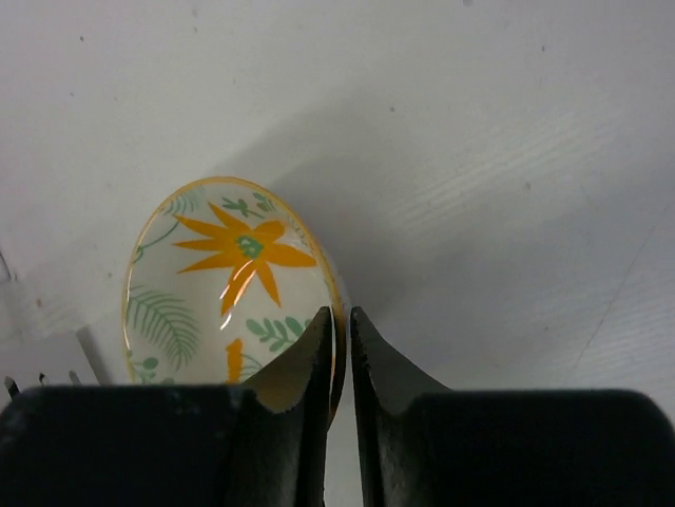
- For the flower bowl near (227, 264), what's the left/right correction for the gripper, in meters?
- Left 0.057 m.
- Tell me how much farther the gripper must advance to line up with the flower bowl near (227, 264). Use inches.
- 1.9 in.
